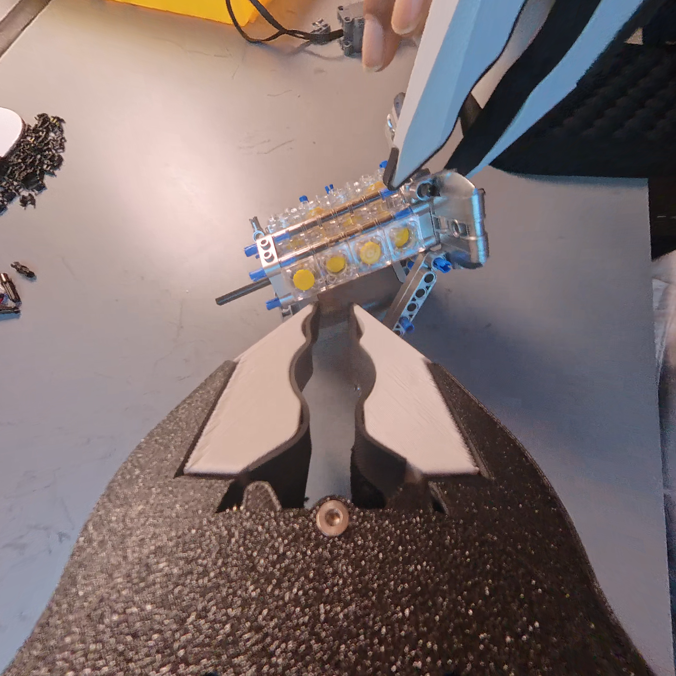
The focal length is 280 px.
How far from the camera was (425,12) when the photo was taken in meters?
0.098

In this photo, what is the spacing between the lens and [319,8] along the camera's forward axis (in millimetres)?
286

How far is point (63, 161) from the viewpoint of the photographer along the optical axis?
0.761 feet

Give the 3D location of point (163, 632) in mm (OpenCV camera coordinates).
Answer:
(-24, 41, 40)

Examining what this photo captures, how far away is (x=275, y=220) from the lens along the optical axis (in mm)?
141

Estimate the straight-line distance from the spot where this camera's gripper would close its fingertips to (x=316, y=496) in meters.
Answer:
0.105

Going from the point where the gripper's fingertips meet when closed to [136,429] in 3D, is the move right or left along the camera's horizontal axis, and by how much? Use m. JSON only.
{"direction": "left", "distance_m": 0.122}

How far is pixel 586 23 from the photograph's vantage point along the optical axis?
0.095m

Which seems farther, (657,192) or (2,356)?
(657,192)

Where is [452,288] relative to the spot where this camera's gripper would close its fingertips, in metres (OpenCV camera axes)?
(0.079, -0.020, 0.043)

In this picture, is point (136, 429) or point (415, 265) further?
point (136, 429)

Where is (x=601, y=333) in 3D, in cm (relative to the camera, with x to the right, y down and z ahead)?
(17.2, -0.3, 18.5)

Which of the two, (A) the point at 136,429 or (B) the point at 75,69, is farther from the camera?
(B) the point at 75,69

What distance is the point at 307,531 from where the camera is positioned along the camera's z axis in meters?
0.050

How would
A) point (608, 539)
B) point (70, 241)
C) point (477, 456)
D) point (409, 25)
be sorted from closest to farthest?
point (477, 456) → point (409, 25) → point (608, 539) → point (70, 241)

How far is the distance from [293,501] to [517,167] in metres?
0.284

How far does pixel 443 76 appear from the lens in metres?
0.092

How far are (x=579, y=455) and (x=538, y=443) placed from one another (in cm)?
2.3

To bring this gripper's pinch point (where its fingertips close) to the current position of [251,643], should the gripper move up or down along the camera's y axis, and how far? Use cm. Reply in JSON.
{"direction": "down", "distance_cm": 5.6}

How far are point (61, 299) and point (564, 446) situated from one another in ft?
1.108

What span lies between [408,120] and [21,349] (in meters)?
0.263

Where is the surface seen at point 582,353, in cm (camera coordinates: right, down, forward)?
(15.6, 1.0, 18.1)

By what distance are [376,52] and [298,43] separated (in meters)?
0.236

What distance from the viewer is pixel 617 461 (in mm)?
162

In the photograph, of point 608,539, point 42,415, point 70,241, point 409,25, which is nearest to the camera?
point 409,25

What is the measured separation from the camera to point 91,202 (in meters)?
0.220

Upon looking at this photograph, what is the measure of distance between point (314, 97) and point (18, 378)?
12.15 inches
